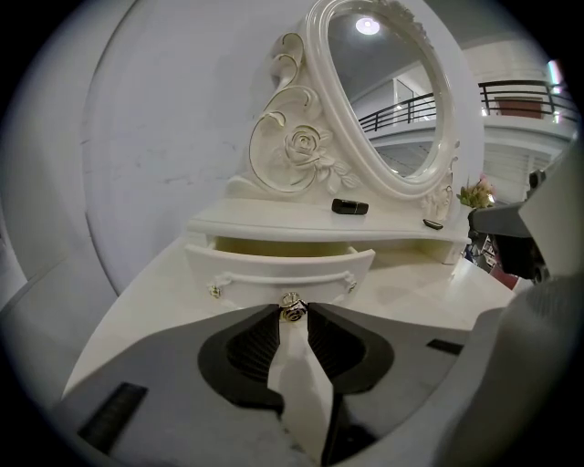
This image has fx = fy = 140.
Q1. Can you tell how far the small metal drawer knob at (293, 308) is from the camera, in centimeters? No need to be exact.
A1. Approximately 11 cm.

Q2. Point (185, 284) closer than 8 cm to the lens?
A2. No.

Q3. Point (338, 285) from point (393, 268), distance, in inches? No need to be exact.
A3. Approximately 9 in.

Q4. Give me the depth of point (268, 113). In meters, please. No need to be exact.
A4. Approximately 0.18 m.

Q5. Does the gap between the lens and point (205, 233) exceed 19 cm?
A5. No.

